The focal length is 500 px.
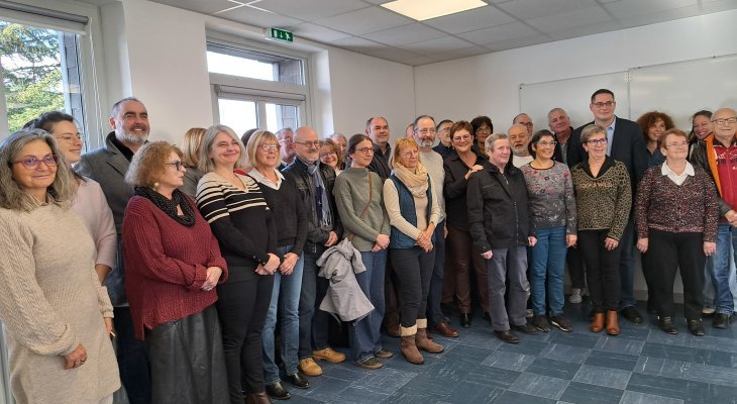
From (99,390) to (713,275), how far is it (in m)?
4.24

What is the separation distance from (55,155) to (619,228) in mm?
3558

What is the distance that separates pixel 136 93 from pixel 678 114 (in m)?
5.33

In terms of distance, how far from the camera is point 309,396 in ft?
9.79

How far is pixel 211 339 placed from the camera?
7.72ft

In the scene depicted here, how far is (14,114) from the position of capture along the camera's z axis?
3.32 meters

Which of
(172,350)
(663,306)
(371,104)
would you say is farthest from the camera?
(371,104)

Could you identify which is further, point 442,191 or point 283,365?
point 442,191

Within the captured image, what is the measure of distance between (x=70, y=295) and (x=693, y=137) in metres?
4.64

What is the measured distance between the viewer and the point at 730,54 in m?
5.01

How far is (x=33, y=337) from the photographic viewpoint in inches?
66.5

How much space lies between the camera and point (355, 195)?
3.29 metres

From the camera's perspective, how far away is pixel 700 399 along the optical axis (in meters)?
2.68

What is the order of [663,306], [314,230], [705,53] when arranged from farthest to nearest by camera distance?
[705,53], [663,306], [314,230]

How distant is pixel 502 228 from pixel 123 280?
2.48m

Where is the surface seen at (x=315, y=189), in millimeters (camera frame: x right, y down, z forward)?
(-348, -83, 3254)

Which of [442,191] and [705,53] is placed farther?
[705,53]

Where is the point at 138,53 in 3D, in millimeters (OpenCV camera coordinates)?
(-1757, -1139, 3793)

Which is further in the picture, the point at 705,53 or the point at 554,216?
the point at 705,53

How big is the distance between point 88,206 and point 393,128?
16.2 feet

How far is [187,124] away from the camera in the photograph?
4141mm

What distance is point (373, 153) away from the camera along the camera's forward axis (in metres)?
3.37

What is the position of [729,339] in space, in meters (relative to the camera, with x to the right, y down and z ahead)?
(2.57, 0.98, 3.53)
